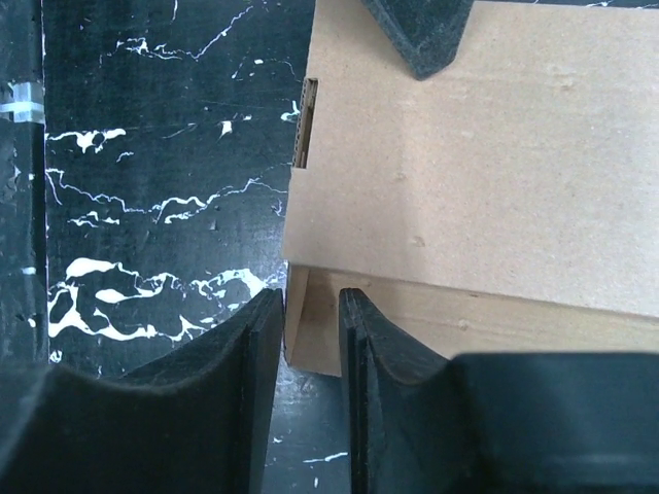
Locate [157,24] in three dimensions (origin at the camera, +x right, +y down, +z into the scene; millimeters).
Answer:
(-85, -111, 196)

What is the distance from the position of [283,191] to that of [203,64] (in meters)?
0.074

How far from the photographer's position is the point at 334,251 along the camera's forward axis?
0.129 metres

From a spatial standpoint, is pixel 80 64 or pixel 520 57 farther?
pixel 80 64

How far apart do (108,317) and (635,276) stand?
8.50 inches

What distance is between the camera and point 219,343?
9.1cm

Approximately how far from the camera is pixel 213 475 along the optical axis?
0.213 ft

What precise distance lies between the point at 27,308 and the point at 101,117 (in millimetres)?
104

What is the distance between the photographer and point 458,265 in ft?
0.410

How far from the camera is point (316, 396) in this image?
0.184 meters

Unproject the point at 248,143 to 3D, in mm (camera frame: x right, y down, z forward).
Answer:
(-38, -50, 189)

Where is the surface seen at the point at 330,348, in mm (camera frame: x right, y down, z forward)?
(0, 41, 169)

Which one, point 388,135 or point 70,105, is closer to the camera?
point 388,135

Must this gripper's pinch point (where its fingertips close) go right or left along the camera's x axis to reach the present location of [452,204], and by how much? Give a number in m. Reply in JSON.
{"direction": "right", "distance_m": 0.046}

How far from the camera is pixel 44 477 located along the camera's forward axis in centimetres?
2.8

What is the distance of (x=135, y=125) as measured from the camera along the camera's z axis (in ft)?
0.647

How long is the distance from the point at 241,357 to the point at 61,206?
0.565ft

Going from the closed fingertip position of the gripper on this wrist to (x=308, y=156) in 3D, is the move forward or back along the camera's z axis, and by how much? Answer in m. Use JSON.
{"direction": "back", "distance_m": 0.018}

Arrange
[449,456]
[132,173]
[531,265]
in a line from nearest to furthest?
[449,456], [531,265], [132,173]

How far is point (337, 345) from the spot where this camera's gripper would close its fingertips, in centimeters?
3.2

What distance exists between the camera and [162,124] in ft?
0.641

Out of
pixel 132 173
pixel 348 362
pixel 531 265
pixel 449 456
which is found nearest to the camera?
pixel 449 456

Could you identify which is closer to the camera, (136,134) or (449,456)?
(449,456)

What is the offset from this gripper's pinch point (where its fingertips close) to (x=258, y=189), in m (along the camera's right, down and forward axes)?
(-0.025, -0.045, 0.039)

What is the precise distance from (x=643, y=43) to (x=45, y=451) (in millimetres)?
166

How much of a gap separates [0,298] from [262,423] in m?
0.190

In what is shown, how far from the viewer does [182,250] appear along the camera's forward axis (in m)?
0.193
